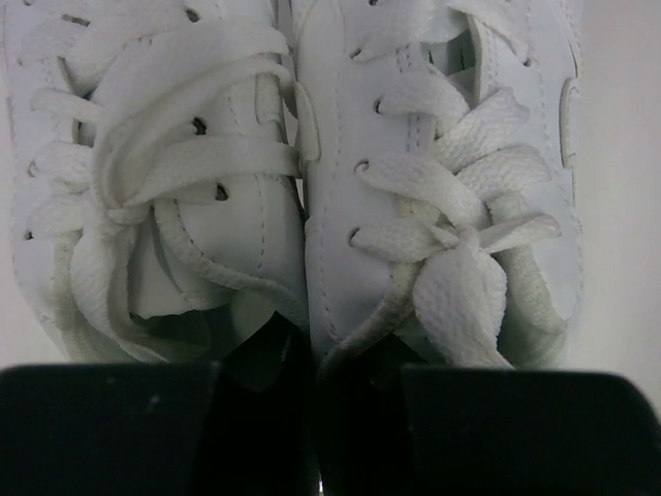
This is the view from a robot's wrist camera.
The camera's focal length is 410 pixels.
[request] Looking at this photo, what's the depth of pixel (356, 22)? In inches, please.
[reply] 3.5
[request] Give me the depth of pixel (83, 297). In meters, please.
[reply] 0.081
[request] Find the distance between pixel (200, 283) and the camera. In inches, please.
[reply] 3.6
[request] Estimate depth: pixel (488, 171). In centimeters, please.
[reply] 8.4
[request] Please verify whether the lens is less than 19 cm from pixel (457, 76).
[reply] yes
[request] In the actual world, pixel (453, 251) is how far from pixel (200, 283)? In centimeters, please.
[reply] 5.5
